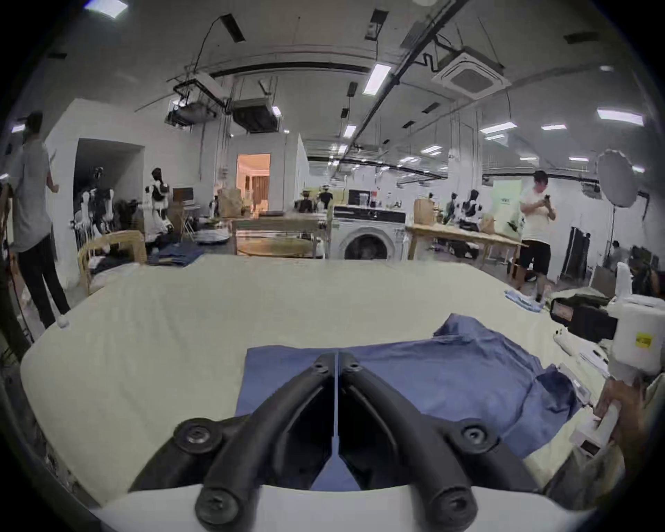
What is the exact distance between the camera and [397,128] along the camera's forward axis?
7136 millimetres

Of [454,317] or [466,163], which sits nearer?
[454,317]

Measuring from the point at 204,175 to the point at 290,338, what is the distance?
247.55 inches

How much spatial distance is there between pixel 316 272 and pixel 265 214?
1003 mm

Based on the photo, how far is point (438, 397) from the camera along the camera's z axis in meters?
0.262

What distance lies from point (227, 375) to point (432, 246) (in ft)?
16.514

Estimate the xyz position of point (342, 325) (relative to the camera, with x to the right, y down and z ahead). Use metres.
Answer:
(0.024, 0.149, 0.483)

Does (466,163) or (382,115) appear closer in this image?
(466,163)

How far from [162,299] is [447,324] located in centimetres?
82.4

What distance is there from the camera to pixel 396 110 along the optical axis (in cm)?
610.8

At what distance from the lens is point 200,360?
0.997 ft

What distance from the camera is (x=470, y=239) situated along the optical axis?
4.984 feet

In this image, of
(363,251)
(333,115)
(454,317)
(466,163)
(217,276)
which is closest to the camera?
(454,317)

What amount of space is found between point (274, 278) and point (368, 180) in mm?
7698

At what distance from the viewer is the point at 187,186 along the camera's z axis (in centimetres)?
429.1

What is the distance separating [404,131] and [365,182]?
11.016 feet

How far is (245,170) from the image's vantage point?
566.6 cm

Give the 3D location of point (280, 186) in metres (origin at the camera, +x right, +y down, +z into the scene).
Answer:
(-1.625, -2.501, 5.707)

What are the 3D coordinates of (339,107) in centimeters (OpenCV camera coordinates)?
(27.1, -634.9, 623.9)

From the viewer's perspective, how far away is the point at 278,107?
5778 millimetres

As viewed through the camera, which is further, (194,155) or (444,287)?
(194,155)

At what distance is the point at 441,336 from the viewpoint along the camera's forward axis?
408mm

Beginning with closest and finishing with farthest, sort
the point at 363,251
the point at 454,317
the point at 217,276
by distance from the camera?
the point at 454,317 < the point at 217,276 < the point at 363,251
